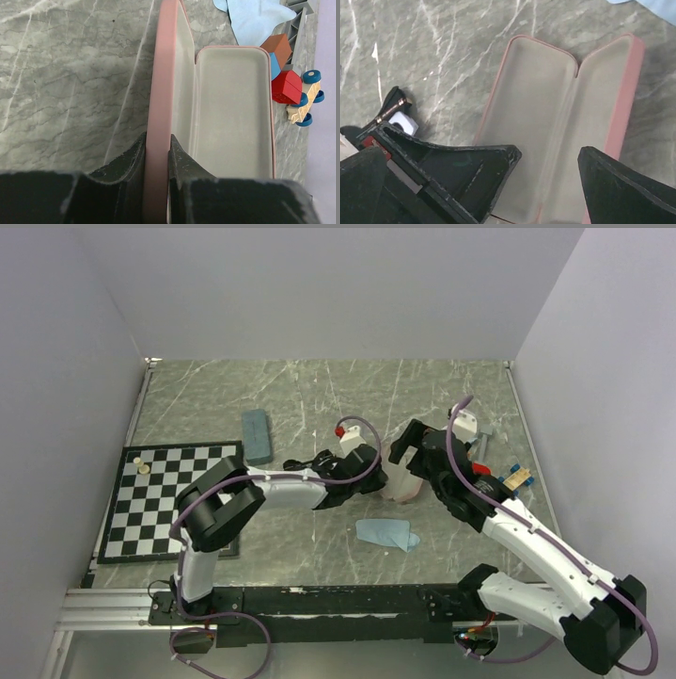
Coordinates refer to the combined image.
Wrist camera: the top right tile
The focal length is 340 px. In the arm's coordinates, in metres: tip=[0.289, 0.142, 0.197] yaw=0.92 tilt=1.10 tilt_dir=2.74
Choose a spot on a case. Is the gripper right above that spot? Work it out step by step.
Case: pixel (560, 119)
Where the gripper would land: (566, 160)
Gap right in the image ≈ -0.008 m
Gap up in the image ≈ 0.038 m
Image right, in the arm's axes = (cos(yaw), sin(yaw)) = (cos(0.92), sin(0.92)) = (0.606, 0.796)
Image up, in the arm's axes = (-sin(yaw), cos(yaw)) = (-0.796, 0.606)
Move = gap right * image right + gap up * image up = -0.008 * (0.606, 0.796) + 0.038 * (-0.796, 0.606) = (-0.035, 0.017) m
New position = tip + move = (0.289, 0.142) + (-0.035, 0.017) = (0.254, 0.159) m
Length of the move = sqrt((-0.035)^2 + 0.017^2) = 0.039 m
Lined up (within 0.02 m)? 0.039 >= 0.02, so no
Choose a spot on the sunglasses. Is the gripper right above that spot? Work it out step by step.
Sunglasses: pixel (389, 103)
Where the gripper would land: (566, 160)
Gap right in the image ≈ -0.210 m
Gap up in the image ≈ 0.069 m
Image right, in the arm's axes = (cos(yaw), sin(yaw)) = (cos(0.92), sin(0.92)) = (0.606, 0.796)
Image up, in the arm's axes = (-sin(yaw), cos(yaw)) = (-0.796, 0.606)
Move = gap right * image right + gap up * image up = -0.210 * (0.606, 0.796) + 0.069 * (-0.796, 0.606) = (-0.182, -0.125) m
New position = tip + move = (0.289, 0.142) + (-0.182, -0.125) = (0.107, 0.017) m
Length of the move = sqrt((-0.182)^2 + (-0.125)^2) = 0.221 m
Lined up (within 0.02 m)? 0.221 >= 0.02, so no
